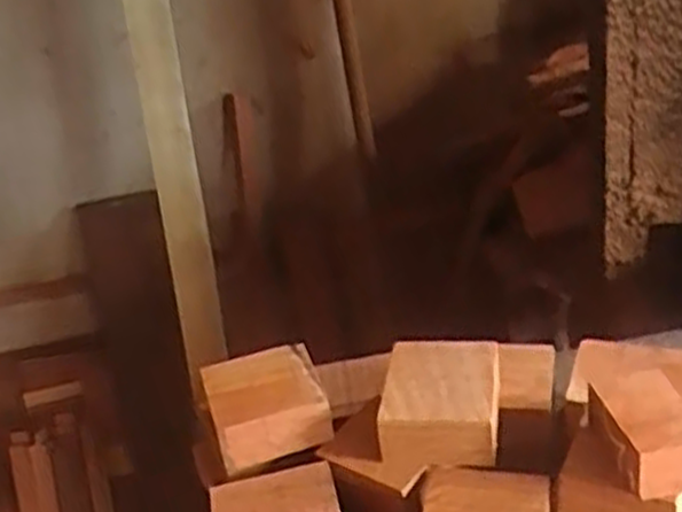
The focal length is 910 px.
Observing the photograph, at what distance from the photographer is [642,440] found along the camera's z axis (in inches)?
15.43

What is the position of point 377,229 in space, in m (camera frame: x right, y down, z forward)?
(0.059, -0.044, 1.462)

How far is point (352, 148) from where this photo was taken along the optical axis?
53.55 inches

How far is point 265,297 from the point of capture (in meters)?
1.515

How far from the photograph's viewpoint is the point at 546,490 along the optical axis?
0.414 m

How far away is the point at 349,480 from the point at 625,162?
18.10 inches

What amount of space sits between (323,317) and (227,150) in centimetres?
32.5

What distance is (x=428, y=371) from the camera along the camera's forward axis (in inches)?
17.76

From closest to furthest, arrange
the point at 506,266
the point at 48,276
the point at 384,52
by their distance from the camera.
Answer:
the point at 384,52
the point at 506,266
the point at 48,276

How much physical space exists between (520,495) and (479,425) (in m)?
0.036

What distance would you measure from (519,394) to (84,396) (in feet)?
3.845

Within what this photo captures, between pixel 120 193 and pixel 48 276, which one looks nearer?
pixel 120 193

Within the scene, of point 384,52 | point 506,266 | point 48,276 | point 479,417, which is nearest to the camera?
point 479,417

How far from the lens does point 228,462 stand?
0.452m

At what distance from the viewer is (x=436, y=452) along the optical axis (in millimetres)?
430

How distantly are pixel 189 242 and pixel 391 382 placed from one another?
2.323 feet

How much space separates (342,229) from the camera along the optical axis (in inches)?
57.37

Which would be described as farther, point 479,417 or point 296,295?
point 296,295

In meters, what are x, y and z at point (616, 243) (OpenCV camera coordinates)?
(0.255, -0.011, 0.829)

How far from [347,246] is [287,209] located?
0.127 meters

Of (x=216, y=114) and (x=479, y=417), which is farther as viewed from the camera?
(x=216, y=114)

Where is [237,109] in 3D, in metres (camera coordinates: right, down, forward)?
(-0.153, -0.218, 1.357)

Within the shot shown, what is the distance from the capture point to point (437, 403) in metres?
0.431
